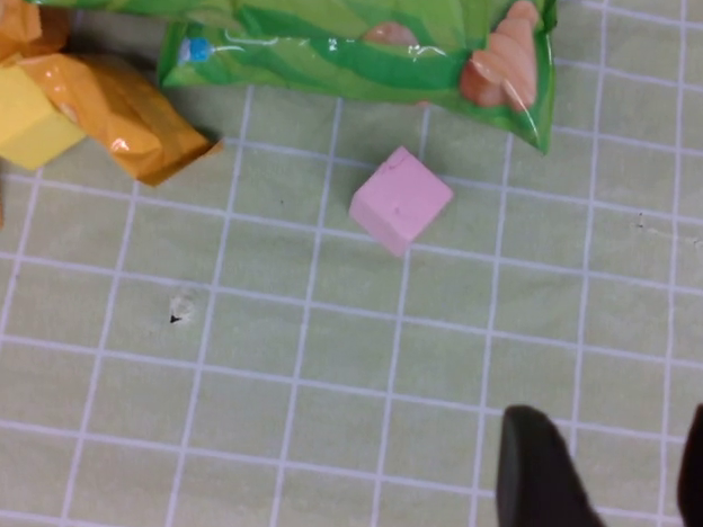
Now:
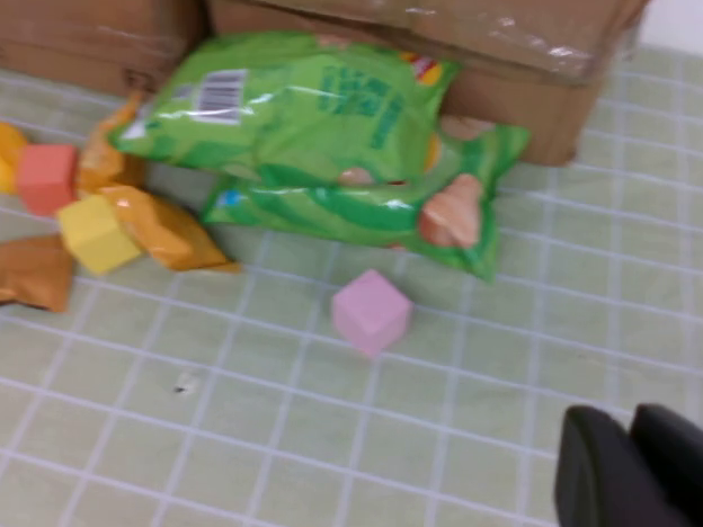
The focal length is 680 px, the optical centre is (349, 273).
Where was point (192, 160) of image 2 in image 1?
[140, 5]
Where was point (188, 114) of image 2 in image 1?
out of view
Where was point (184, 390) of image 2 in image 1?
[180, 318]
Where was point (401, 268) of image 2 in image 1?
[425, 127]
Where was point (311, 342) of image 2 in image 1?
[325, 240]
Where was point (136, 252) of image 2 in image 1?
[79, 136]
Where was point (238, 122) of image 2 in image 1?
out of view
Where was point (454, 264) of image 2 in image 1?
[498, 123]
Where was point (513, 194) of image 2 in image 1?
[562, 4]
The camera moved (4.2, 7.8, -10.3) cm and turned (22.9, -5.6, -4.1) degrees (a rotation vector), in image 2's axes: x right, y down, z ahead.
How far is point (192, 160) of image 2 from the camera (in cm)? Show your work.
Same point in image 1: (140, 5)
Lens distortion: small
With the camera's turn undone = (140, 5) rotated by (-22.9, 5.6, 4.1) degrees = (232, 282)
Disparity in y = 282 - 160 = 122 px
Pixels from centre = 282 - 273 = 9 px
Depth = (focal length × move down - pixels from centre × move ahead) / disparity = (680 × 7.8 - 9 × (-10.3)) / 122 = (5304 - (-92.7)) / 122 = 5396.7 / 122 = 44.2 cm
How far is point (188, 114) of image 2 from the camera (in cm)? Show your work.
Same point in image 1: out of view, so can't triangulate
Estimated depth ≈ 41.8 cm
